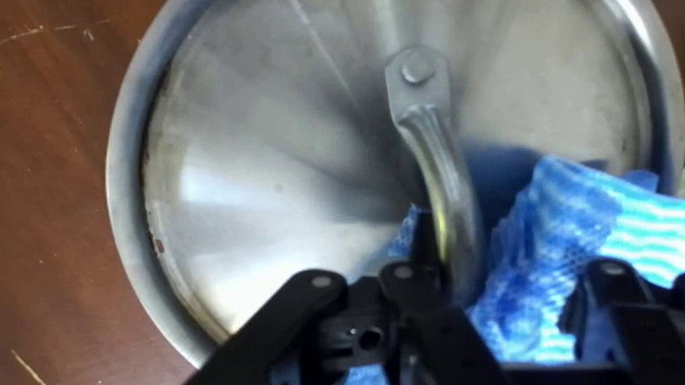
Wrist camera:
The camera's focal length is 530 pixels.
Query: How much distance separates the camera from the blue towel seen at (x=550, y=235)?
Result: Approx. 14.7 cm
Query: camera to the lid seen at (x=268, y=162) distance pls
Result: Approx. 16.7 cm
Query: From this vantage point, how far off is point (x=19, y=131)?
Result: Approx. 23.7 cm
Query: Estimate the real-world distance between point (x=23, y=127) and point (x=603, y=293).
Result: Approx. 23.4 cm
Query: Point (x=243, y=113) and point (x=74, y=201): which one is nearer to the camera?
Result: Point (x=243, y=113)
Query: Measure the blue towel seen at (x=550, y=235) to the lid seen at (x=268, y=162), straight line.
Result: Approx. 8.7 cm
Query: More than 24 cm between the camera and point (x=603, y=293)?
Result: No
